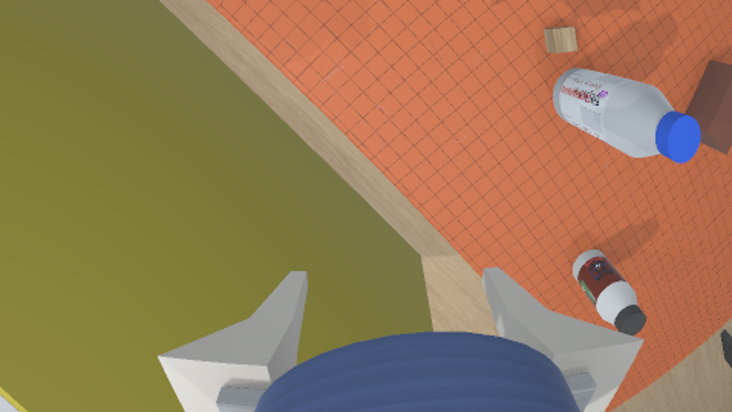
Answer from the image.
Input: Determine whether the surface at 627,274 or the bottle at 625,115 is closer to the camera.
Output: Weighing the surface at 627,274 against the bottle at 625,115 for camera distance, the nearer is the bottle at 625,115.
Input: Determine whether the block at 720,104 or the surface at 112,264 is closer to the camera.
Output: Weighing the block at 720,104 against the surface at 112,264 for camera distance, the nearer is the block at 720,104.
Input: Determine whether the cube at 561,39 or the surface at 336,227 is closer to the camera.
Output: Weighing the cube at 561,39 against the surface at 336,227 for camera distance, the nearer is the cube at 561,39.
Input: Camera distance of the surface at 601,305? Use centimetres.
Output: From the lens, the surface at 601,305 is about 32.5 cm away.
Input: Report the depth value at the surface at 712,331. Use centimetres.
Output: In this image, the depth of the surface at 712,331 is roughly 44.1 cm.
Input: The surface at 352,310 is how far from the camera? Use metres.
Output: The range from the camera to the surface at 352,310 is 0.813 m.
